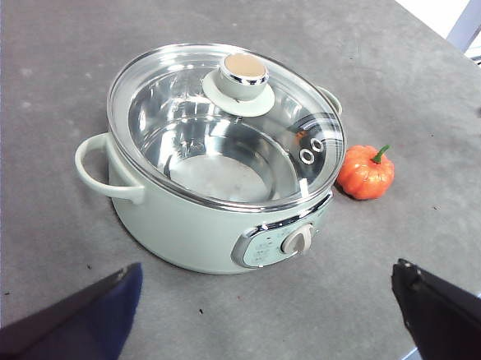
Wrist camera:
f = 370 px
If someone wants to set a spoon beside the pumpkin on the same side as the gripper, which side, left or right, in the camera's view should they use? left
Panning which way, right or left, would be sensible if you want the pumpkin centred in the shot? right
